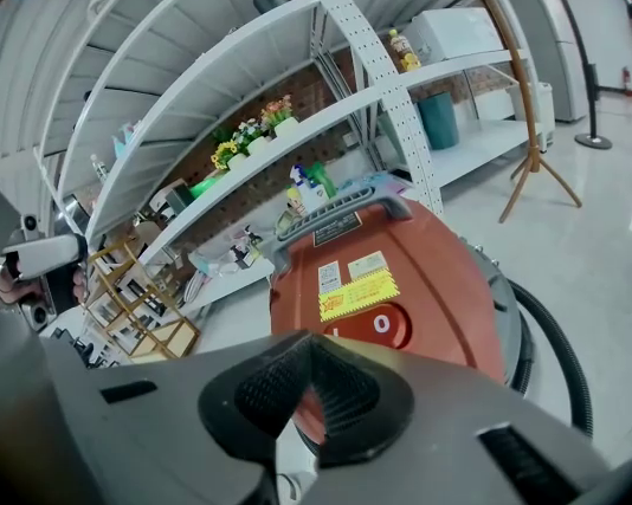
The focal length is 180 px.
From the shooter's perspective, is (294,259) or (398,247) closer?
(398,247)

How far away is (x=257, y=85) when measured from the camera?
80.6 cm

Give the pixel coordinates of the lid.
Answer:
(451, 298)

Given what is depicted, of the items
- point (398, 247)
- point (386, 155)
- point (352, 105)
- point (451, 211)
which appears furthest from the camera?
point (386, 155)

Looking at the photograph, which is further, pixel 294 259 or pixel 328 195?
pixel 328 195

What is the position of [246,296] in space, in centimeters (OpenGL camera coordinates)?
(-45.3, -29.0, -112.0)

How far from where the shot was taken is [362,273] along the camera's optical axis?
0.143 m

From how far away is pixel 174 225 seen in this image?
712 millimetres

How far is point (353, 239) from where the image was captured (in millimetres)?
176

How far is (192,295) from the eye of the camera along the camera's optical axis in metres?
1.055

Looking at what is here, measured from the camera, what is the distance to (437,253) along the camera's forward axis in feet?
0.392

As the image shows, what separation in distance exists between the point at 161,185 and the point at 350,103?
157.9 centimetres

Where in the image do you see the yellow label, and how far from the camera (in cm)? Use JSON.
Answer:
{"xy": [358, 292], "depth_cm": 13.3}

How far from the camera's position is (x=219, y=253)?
1543mm

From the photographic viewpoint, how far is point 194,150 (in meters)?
1.075

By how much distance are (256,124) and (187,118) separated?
0.411 m

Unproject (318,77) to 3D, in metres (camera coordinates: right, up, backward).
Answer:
(0.018, 1.133, -0.868)

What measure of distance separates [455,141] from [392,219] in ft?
3.454

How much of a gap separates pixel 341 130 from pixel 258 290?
3.948 feet
